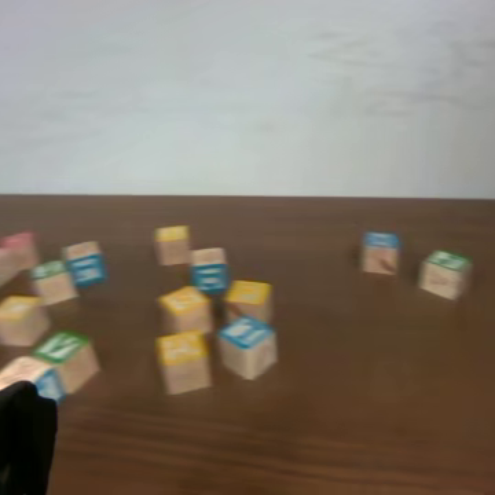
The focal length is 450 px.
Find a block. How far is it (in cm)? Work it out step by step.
Position in the image: (66, 352)
Opposite edges: (51, 337), (88, 378)
Apparent size = √((88 - 51)² + (378 - 337)²) = 55 px
Real size ≈ 4.1 cm
Depth = focal length × real size / apparent size = 450 × 4.1 / 55 = 33.5 cm
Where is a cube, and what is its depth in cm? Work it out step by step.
Position in the image: (183, 355)
Opposite edges: (178, 335), (190, 391)
Apparent size = √((190 - 178)² + (391 - 335)²) = 57 px
Real size ≈ 4.1 cm
Depth = focal length × real size / apparent size = 450 × 4.1 / 57 = 32.4 cm
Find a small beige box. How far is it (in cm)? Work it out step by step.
Position in the image: (18, 321)
Opposite edges: (3, 301), (35, 340)
Apparent size = √((35 - 3)² + (340 - 301)²) = 50 px
Real size ≈ 4.3 cm
Depth = focal length × real size / apparent size = 450 × 4.3 / 50 = 38.7 cm
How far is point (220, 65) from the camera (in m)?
0.56
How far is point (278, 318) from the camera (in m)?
0.39
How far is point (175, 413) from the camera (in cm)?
30.8
